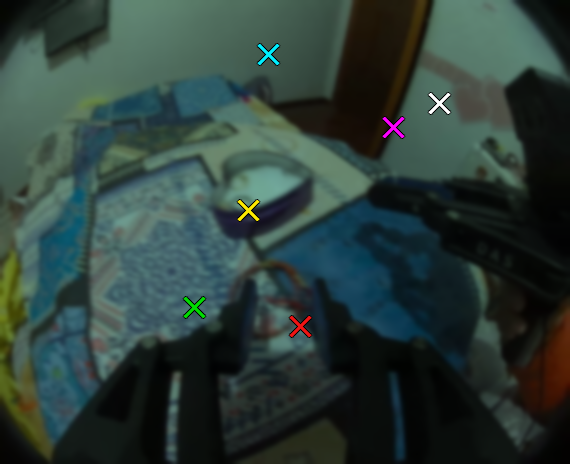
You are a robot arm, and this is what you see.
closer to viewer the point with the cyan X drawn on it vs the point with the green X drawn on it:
The point with the green X drawn on it
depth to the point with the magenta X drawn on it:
103.4 centimetres
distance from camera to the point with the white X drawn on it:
73.5 centimetres
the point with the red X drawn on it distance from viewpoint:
15.0 centimetres
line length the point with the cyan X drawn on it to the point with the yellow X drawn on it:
171.8 centimetres
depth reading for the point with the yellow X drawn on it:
17.7 centimetres
